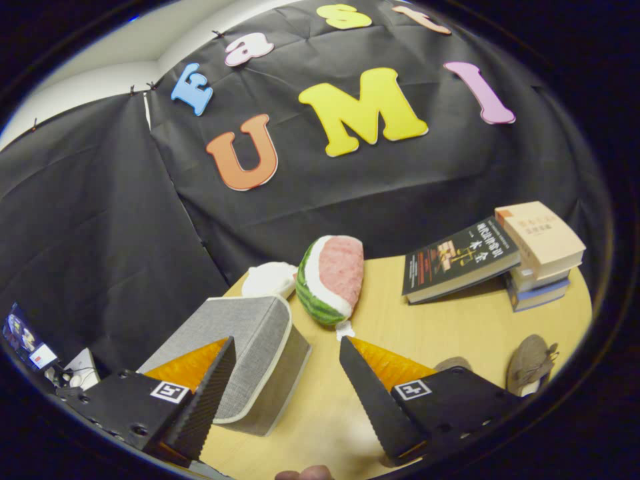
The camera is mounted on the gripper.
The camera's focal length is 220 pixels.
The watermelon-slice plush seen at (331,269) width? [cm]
14.3

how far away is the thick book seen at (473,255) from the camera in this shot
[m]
0.332

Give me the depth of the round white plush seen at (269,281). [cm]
57.6

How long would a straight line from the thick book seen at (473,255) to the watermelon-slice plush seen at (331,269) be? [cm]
32.4

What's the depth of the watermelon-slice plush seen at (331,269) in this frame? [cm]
46.3

